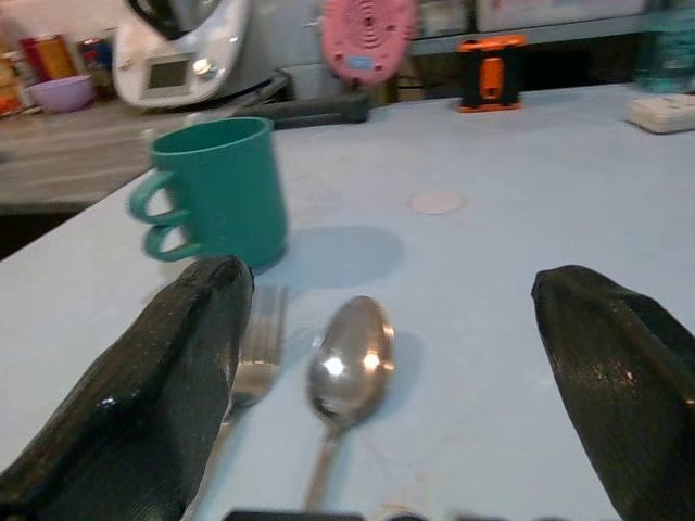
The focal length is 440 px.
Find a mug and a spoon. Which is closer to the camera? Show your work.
Mug: at (215, 167), depth ≈ 25.8 cm
Spoon: at (351, 368), depth ≈ 19.7 cm
Comparison: 19.7 < 25.8
Closer: spoon
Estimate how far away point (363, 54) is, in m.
0.637
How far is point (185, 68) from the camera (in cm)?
83.0
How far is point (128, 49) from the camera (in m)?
0.883
